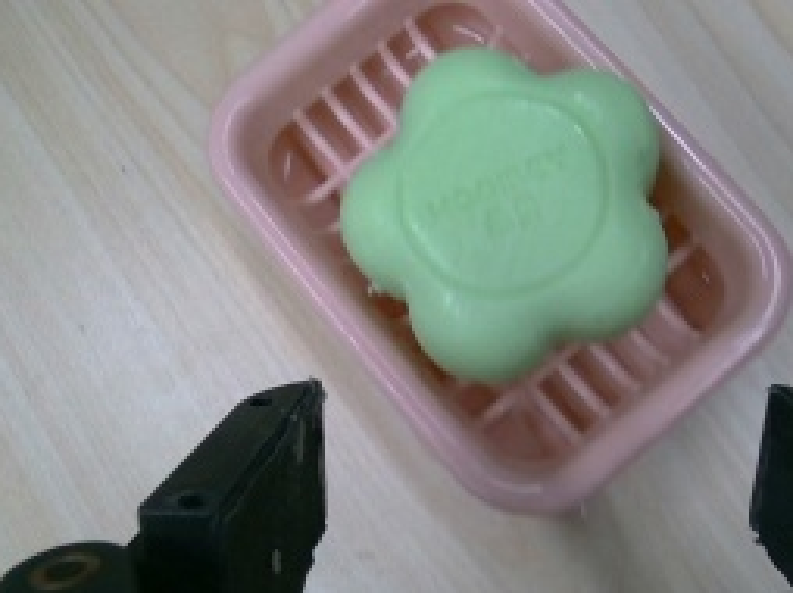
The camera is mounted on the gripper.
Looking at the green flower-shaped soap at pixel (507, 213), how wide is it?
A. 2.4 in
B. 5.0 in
A
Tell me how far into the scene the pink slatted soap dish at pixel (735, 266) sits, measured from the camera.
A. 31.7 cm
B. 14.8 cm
B
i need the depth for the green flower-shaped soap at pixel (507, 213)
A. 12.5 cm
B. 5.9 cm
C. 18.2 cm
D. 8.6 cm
A
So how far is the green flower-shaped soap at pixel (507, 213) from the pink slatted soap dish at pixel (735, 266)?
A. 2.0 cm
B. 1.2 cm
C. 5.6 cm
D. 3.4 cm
C
